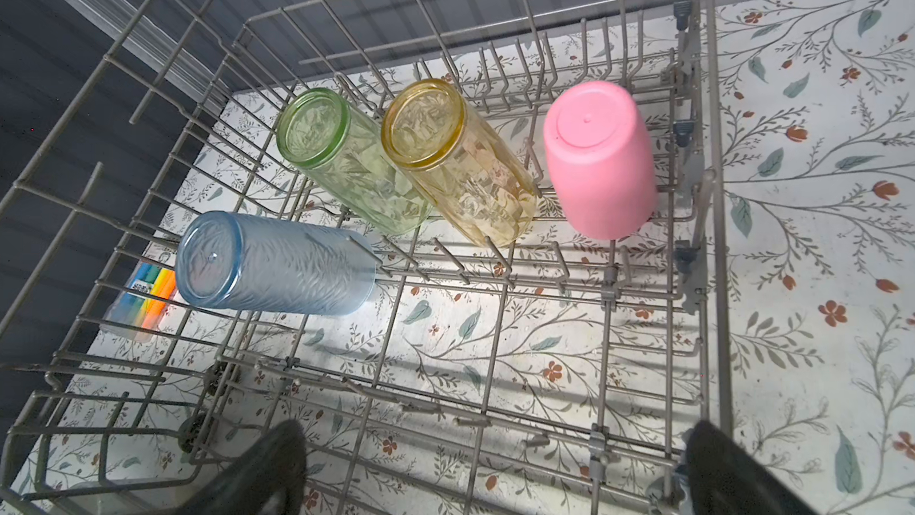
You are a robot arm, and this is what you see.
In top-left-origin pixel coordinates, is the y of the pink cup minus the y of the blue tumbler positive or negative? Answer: negative
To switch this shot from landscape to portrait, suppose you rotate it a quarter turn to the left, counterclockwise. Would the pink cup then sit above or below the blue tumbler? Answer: above
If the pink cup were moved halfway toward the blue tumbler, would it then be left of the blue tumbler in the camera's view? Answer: no
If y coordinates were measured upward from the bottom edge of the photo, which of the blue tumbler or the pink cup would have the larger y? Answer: the pink cup
